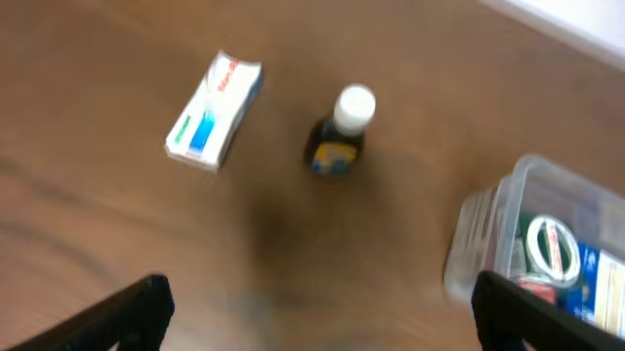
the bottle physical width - 0.043 m.
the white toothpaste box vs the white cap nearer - The white cap.
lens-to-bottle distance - 0.282 m.
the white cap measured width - 0.030 m.
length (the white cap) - 0.042 m.
